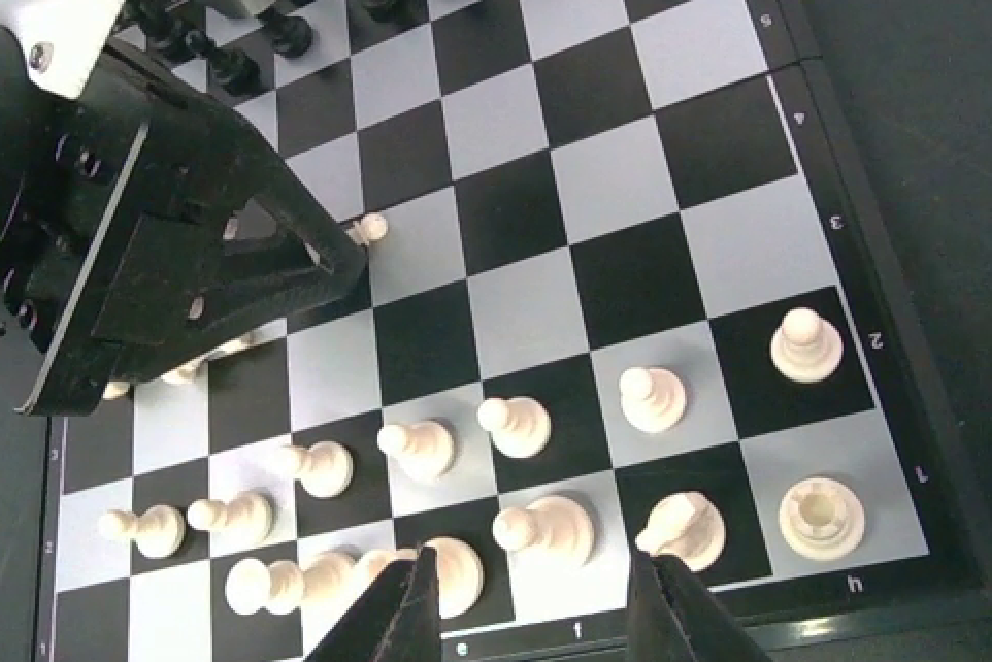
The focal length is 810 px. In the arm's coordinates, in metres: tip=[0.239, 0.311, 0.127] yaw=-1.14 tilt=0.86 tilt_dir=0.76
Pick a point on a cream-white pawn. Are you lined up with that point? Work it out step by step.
Cream-white pawn: pixel (685, 524)
Where the gripper would land if lowered straight down: (689, 607)
Error right in the image ≈ 0.003 m
Error up in the image ≈ 0.018 m
Image right, in the arm's axes = (cos(yaw), sin(yaw)) = (cos(-1.14), sin(-1.14)) = (0.418, -0.909)
Image up, in the arm's axes = (-sin(yaw), cos(yaw)) = (0.909, 0.418)
Move = error right × image right + error up × image up = 0.003 × (0.418, -0.909) + 0.018 × (0.909, 0.418) = (0.018, 0.005) m
Target = tip + move = (0.239, 0.311) + (0.018, 0.005) = (0.257, 0.316) m
Length of the move = √(0.018² + 0.005²) = 0.019 m
Lined up (within 0.02 m)? 0.019 < 0.02, so yes
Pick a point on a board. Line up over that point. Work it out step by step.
Board: pixel (597, 143)
Where the gripper would land if lowered straight down: (689, 607)
Error right in the image ≈ -0.017 m
Error up in the image ≈ 0.127 m
Image right, in the arm's axes = (cos(yaw), sin(yaw)) = (cos(-1.14), sin(-1.14)) = (0.418, -0.909)
Image up, in the arm's axes = (-sin(yaw), cos(yaw)) = (0.909, 0.418)
Move = error right × image right + error up × image up = -0.017 × (0.418, -0.909) + 0.127 × (0.909, 0.418) = (0.108, 0.069) m
Target = tip + move = (0.239, 0.311) + (0.108, 0.069) = (0.347, 0.380) m
Length of the move = √(0.108² + 0.069²) = 0.128 m
Lined up before moving (within 0.02 m)? 0.128 ≥ 0.02, so no
